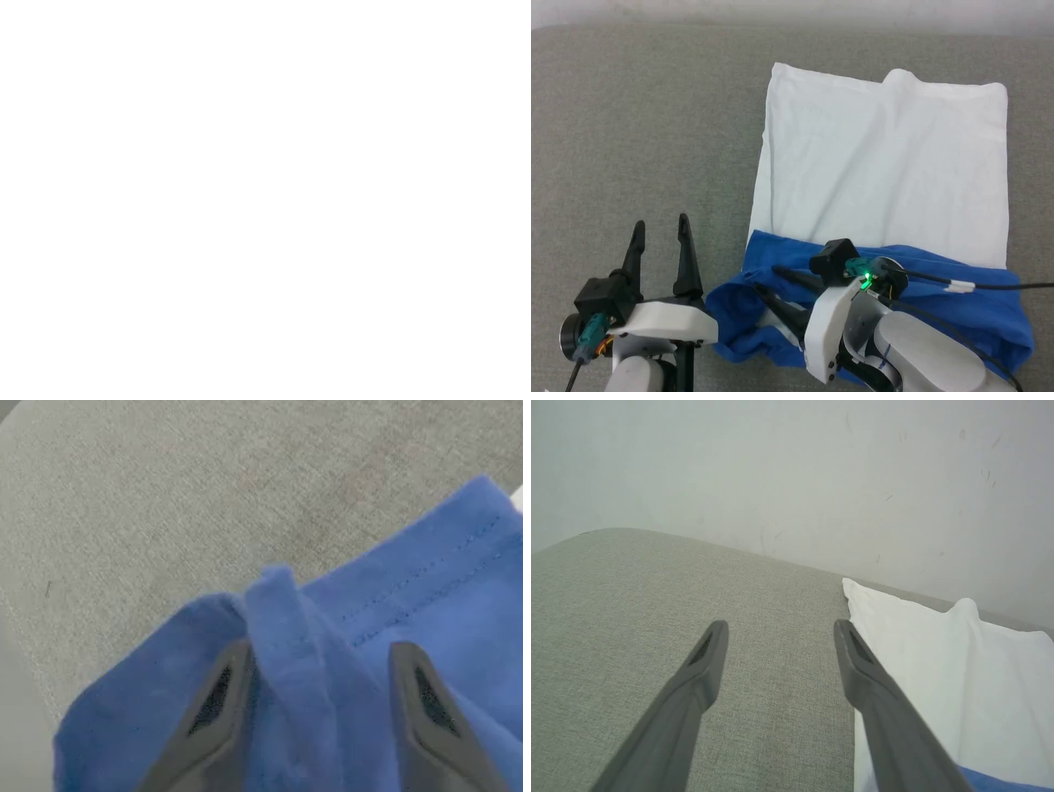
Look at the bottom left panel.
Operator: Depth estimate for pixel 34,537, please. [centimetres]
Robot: roughly 28.4 cm
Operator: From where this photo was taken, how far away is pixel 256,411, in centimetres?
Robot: roughly 25.8 cm
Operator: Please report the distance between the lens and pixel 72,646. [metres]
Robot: roughly 0.229 m
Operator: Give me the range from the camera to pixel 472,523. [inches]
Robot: roughly 6.3 in
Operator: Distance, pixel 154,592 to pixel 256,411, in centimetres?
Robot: roughly 9.9 cm
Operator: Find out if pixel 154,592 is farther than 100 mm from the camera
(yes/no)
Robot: yes
